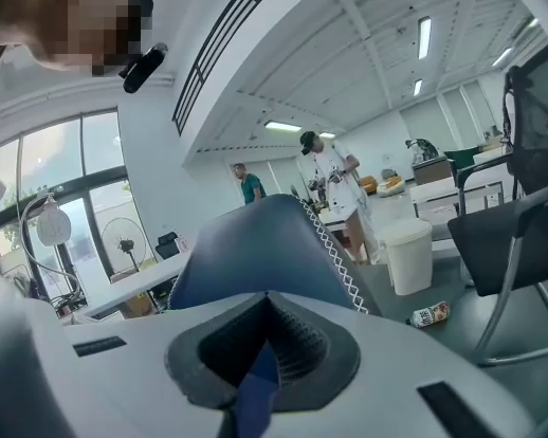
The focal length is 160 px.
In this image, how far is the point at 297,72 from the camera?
6.614 feet

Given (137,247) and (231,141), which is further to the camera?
(231,141)

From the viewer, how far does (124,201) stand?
2578 millimetres

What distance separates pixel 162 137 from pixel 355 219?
415.5 cm

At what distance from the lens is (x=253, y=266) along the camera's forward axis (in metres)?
0.245

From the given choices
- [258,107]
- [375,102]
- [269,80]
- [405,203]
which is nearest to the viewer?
[269,80]

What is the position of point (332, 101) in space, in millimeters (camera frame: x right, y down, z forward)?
(1462, -2867, 3259)

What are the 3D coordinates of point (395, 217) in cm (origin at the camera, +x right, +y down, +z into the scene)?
(241.7, -1.8, 279.0)

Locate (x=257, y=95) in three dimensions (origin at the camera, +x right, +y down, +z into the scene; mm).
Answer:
(-266, -2122, 2329)

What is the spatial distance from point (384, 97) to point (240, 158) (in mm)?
4705

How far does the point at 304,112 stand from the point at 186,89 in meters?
2.683

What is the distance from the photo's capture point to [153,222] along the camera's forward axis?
2.771m

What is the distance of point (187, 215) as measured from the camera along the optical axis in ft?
10.587

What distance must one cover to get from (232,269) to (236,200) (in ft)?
13.016

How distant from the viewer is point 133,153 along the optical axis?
2577 millimetres

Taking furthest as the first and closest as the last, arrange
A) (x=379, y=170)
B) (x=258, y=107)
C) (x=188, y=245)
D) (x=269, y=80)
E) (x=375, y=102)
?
(x=379, y=170), (x=375, y=102), (x=258, y=107), (x=269, y=80), (x=188, y=245)

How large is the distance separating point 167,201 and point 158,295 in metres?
1.909

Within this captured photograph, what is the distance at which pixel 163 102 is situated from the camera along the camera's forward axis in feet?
9.731

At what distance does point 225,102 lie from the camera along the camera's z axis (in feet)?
6.152

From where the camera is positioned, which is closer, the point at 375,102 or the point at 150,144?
the point at 150,144

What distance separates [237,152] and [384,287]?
4459 millimetres

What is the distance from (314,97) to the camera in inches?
115.57

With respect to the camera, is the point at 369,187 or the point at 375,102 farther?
the point at 369,187
